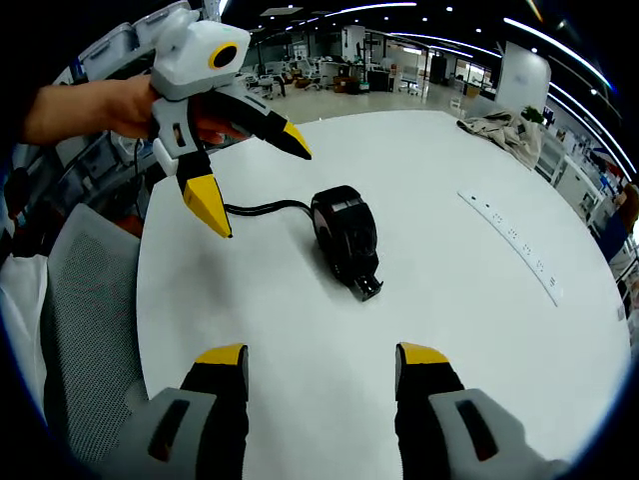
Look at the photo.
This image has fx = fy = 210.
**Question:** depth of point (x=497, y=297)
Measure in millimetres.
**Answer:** 206

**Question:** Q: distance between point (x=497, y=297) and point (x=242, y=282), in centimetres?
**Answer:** 33.4

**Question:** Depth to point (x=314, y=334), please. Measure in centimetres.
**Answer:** 20.0

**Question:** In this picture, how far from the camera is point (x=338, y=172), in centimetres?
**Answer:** 37.1

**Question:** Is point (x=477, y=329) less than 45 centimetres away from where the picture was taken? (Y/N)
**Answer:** Y

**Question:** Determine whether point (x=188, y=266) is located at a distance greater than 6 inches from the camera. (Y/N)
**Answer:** Y

